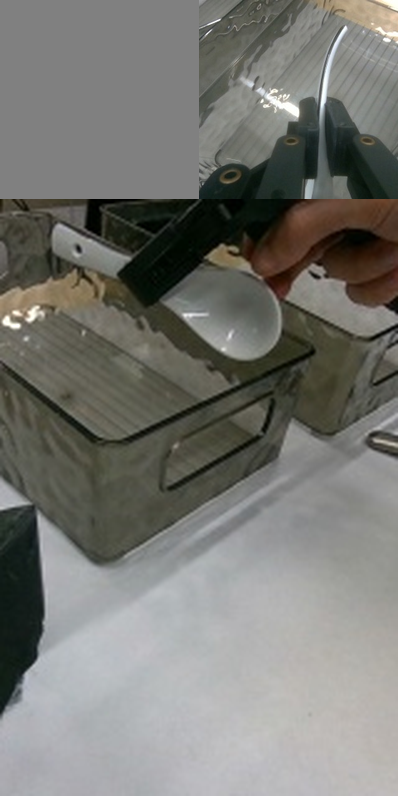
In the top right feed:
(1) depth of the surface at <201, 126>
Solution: Somewhere near 0.157 meters.
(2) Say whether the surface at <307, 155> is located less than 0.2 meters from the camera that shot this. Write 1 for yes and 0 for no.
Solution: 1
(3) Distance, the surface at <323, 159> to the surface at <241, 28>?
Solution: Straight line: 0.163 meters.
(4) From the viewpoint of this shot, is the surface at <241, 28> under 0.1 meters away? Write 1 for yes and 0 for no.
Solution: 0
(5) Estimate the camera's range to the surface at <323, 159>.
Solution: Maybe 0.085 meters.
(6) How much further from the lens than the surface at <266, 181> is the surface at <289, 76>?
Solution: It's 0.173 meters deeper.
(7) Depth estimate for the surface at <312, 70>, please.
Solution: 0.224 meters from the camera.
